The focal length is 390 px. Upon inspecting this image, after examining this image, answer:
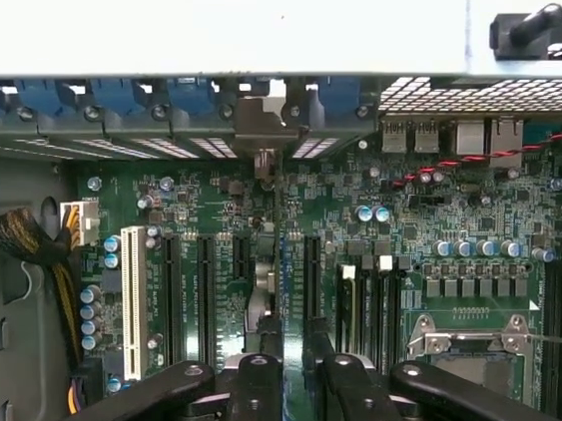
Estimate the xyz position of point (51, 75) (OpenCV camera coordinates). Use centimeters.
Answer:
(-4.6, -2.7, 7.7)

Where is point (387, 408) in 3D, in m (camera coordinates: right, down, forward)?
(0.022, 0.042, 0.083)

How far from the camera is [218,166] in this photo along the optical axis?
8.94 inches

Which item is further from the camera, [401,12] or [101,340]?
[101,340]

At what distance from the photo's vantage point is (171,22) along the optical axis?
0.076 m

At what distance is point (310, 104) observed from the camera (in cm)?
11.9

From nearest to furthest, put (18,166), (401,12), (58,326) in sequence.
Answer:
(401,12)
(18,166)
(58,326)

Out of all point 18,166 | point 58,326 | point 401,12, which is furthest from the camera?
point 58,326

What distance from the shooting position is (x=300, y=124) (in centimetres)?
11.9

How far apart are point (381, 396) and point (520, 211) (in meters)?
0.194

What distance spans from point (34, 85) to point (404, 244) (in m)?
0.198

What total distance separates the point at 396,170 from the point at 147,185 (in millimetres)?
145

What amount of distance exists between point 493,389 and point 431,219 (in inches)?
4.29

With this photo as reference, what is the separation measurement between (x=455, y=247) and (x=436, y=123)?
7.3cm

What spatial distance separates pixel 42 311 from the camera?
0.201 metres

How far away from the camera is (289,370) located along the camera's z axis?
0.231 metres

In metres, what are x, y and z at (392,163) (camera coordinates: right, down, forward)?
(0.065, -0.028, 0.229)

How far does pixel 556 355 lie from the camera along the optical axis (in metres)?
0.237

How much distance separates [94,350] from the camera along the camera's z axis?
22.7cm

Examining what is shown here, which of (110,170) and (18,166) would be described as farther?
(110,170)

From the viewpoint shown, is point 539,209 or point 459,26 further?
point 539,209

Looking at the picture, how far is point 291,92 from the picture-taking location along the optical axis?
11.8cm
